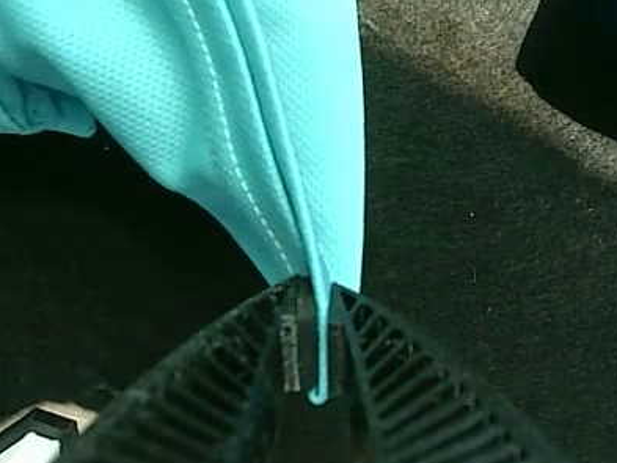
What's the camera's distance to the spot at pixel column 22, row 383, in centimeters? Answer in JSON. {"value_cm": 23.2}
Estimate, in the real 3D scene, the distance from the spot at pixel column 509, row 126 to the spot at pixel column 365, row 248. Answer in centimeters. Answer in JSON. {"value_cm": 5.9}
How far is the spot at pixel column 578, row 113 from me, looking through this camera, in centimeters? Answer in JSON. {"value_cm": 22.0}
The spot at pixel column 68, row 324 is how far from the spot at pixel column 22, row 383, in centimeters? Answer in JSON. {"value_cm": 2.4}
